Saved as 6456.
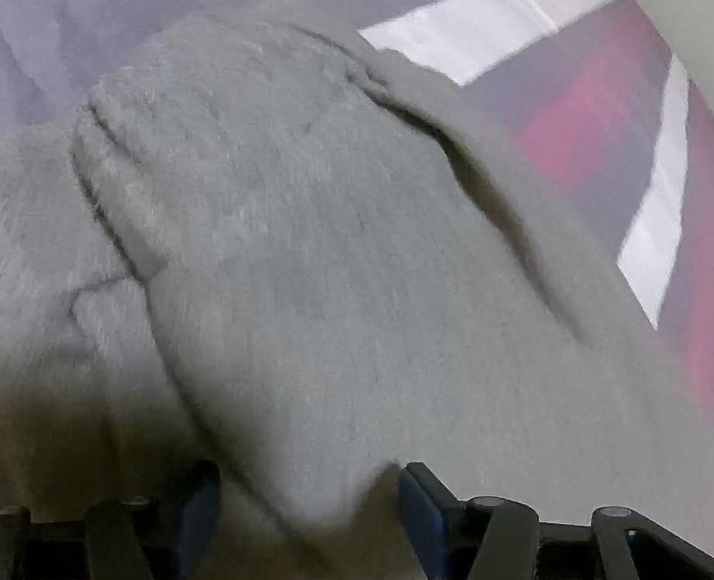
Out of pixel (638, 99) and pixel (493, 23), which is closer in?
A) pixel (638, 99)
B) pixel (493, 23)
B) pixel (493, 23)
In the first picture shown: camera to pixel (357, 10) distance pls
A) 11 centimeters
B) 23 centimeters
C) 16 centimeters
B) 23 centimeters
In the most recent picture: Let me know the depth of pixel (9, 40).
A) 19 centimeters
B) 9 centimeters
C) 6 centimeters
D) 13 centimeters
D) 13 centimeters
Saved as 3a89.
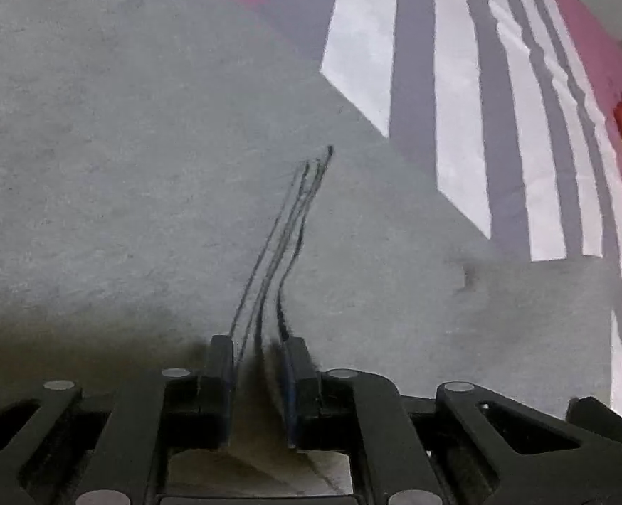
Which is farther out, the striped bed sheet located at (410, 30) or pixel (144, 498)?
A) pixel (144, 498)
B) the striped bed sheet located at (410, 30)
B) the striped bed sheet located at (410, 30)
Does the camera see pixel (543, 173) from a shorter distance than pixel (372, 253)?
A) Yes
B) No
B) No
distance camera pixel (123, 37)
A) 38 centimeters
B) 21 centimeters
B) 21 centimeters
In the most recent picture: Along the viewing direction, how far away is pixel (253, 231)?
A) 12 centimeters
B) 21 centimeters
B) 21 centimeters
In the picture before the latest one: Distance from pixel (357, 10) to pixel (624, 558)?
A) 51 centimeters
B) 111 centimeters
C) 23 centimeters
C) 23 centimeters
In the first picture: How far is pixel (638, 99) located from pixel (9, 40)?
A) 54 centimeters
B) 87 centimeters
A) 54 centimeters
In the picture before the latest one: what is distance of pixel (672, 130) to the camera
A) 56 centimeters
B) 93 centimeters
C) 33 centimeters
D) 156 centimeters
A) 56 centimeters
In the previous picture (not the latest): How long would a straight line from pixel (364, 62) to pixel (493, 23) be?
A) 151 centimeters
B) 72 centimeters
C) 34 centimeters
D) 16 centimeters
D) 16 centimeters
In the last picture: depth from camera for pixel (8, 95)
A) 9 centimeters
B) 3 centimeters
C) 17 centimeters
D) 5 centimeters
C) 17 centimeters
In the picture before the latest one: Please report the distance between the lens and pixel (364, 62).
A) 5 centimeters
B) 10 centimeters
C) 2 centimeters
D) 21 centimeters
D) 21 centimeters
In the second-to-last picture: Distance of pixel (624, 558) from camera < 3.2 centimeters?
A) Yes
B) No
B) No
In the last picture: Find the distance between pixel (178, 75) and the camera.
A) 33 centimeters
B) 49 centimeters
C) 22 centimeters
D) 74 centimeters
C) 22 centimeters
